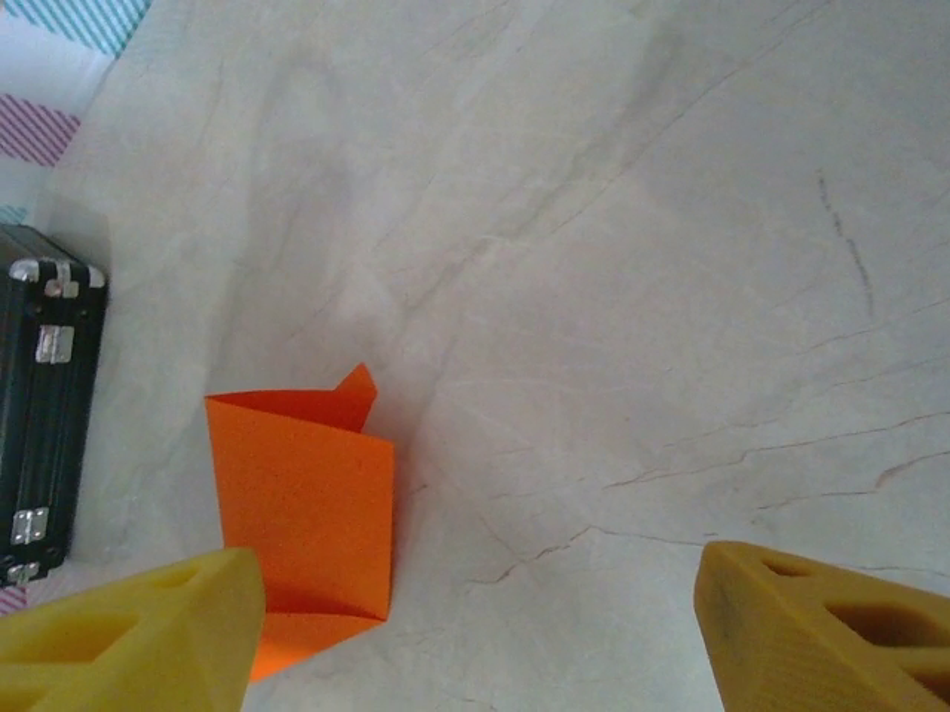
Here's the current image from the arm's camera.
**How far is it, along the gripper's heading, from the fingertips to the orange paper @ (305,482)? Answer in centimetres.**
Roughly 14.6 cm

**By how much, and which way, is the orange paper off to the side of the gripper? Answer in centimetres.**
Left by 7.7 cm

